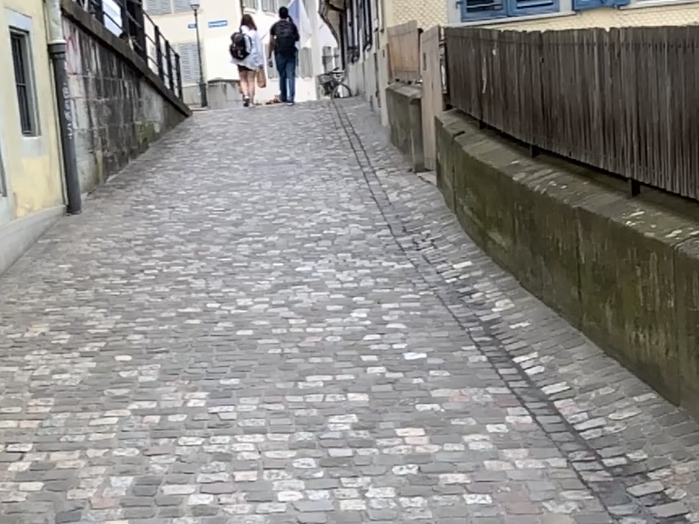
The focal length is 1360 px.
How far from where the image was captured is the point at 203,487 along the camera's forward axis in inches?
168

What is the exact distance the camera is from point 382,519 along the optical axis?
13.0 ft

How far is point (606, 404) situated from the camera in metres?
5.05

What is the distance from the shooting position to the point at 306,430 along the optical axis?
489 centimetres

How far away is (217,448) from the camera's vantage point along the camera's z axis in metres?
4.69
